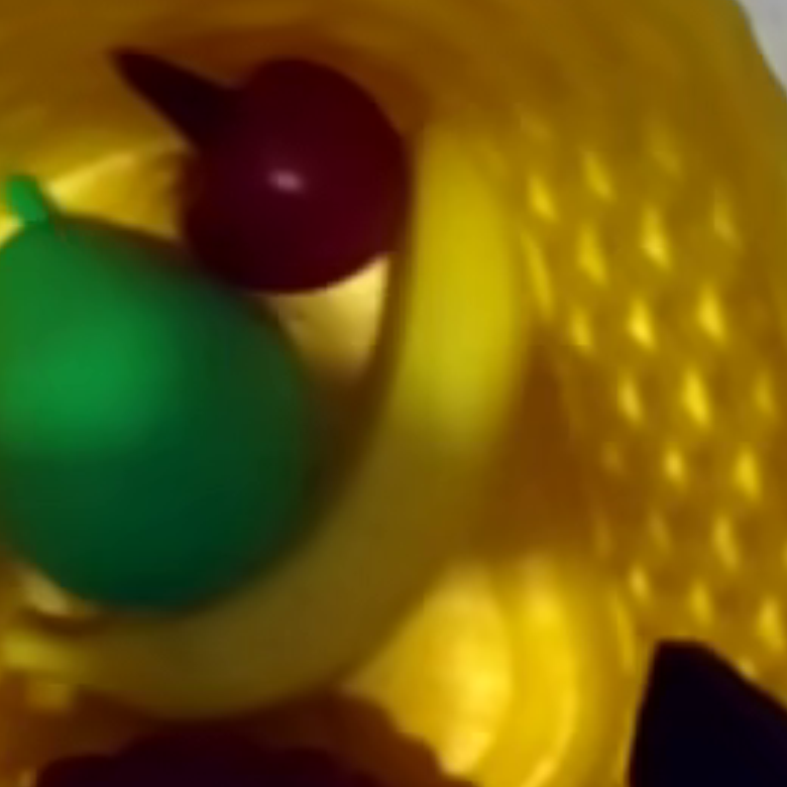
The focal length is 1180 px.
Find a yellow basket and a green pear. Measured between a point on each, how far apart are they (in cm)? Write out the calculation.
Yellow basket: pixel (779, 316), depth ≈ 17.5 cm
Green pear: pixel (134, 419), depth ≈ 20.1 cm
Gap in the image plane ≈ 10.5 cm
Depth gap = 20.1 - 17.5 = 2.6 cm
Distance = √(gap in the image plane² + depth gap²) = √(10.5² + 2.6²) = 10.8 cm
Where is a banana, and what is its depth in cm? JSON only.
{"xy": [398, 479], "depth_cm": 23.1}
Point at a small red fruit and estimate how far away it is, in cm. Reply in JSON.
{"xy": [301, 174], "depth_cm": 21.0}
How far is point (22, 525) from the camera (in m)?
0.211
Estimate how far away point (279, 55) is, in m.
0.213
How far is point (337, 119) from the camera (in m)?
0.212
